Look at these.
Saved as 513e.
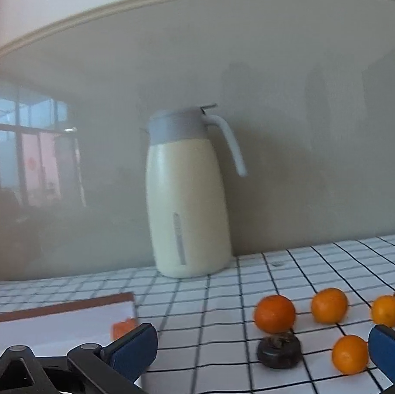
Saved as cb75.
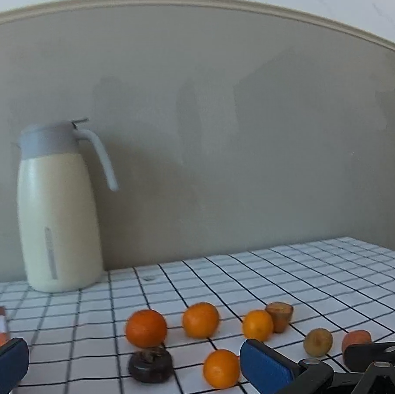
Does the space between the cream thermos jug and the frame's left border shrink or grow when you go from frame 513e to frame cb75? Shrink
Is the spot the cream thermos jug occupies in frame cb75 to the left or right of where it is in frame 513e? Left
